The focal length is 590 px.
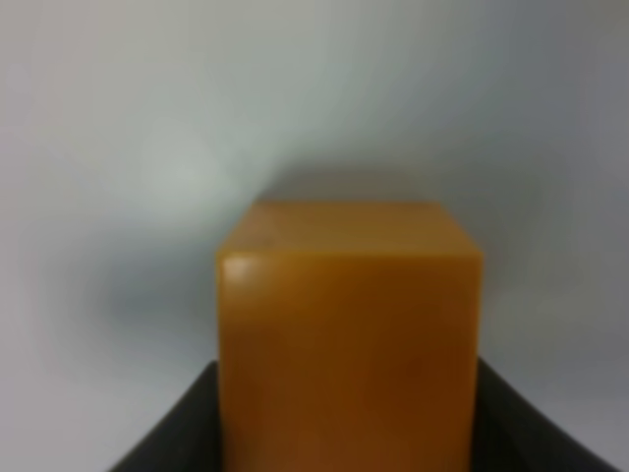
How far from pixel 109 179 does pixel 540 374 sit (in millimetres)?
114

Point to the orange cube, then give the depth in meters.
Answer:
(349, 325), 0.099 meters

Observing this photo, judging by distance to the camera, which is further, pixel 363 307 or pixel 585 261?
pixel 585 261

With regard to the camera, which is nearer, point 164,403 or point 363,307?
point 363,307

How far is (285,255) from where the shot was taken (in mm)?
97

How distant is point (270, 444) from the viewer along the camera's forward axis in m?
0.10

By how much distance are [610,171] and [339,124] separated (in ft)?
0.20

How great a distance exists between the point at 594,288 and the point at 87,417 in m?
0.11

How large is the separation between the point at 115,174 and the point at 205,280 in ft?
0.11

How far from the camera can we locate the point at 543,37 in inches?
4.97

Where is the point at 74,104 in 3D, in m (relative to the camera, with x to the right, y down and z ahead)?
(-0.054, -0.031, 0.135)

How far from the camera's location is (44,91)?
0.14m

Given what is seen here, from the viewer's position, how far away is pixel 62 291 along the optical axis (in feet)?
0.48

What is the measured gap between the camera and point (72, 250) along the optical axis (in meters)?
0.14

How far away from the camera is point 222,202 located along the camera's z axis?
13.9 cm

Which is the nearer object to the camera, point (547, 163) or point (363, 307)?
point (363, 307)

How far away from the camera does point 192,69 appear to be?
0.432ft

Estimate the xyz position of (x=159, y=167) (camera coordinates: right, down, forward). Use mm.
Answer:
(-35, -17, 138)
